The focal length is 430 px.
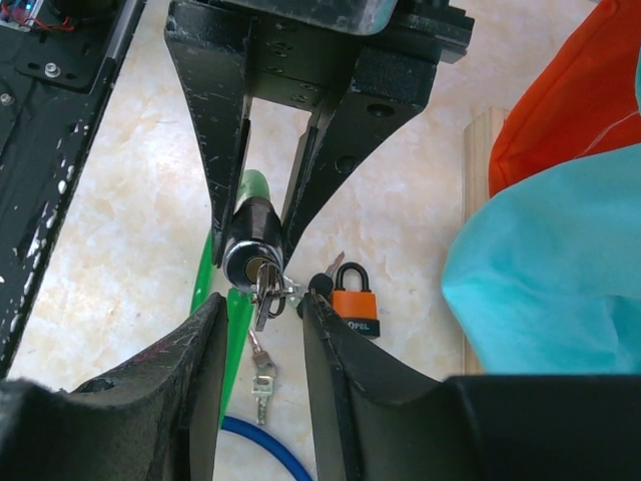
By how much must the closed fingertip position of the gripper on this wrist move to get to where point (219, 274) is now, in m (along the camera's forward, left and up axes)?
(0.246, 0.075, -0.010)

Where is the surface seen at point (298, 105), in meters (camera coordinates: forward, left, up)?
(0.183, 0.009, 0.057)

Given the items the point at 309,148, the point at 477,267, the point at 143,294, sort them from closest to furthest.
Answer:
the point at 309,148 → the point at 143,294 → the point at 477,267

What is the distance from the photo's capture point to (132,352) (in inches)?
14.05

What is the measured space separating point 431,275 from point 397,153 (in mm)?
137

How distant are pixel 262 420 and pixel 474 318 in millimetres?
205

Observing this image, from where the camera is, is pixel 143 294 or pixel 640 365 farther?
pixel 640 365

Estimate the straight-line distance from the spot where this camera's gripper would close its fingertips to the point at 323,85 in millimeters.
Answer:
78

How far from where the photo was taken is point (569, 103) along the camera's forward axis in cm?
33.2

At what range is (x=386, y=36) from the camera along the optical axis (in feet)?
0.363

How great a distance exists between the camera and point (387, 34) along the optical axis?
110mm

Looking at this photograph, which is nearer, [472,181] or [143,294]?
[143,294]

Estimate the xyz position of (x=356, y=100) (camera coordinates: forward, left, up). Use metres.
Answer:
(0.116, -0.009, 0.037)

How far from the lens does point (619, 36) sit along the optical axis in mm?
287

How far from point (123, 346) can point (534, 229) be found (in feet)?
1.129

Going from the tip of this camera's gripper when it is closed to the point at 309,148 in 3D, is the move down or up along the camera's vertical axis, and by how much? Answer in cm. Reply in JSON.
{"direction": "up", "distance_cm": 5.5}

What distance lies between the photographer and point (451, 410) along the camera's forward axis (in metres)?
0.039

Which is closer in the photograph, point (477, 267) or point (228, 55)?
point (228, 55)

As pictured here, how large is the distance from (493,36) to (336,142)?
0.539 m

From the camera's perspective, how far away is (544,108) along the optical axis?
1.121 feet

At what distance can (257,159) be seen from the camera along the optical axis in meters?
0.438

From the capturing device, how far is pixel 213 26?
0.105m

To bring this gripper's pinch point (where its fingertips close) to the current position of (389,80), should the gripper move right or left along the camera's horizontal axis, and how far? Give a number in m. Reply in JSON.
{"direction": "right", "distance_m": 0.035}

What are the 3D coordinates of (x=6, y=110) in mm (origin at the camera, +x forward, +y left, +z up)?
(373, 290, 120)

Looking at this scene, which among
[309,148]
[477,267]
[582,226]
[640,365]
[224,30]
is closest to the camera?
[224,30]

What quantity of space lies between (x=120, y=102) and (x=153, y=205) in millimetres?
114

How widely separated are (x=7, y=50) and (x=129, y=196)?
188mm
